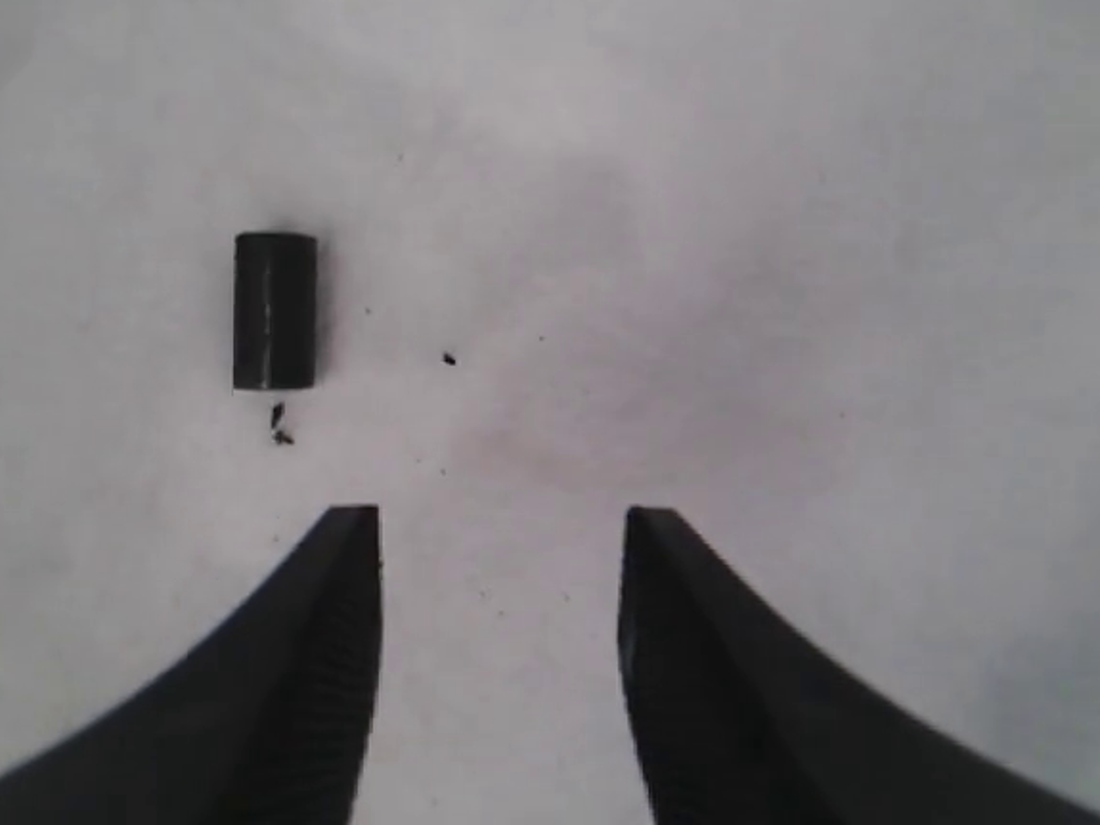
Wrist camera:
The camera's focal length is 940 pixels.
Q1. The sleeve — real length in m? Reply in plain English.
A1. Roughly 0.038 m.

Q2. What gripper opening do I need for the sleeve in m? Reply in plain English.
A2. roughly 0.020 m

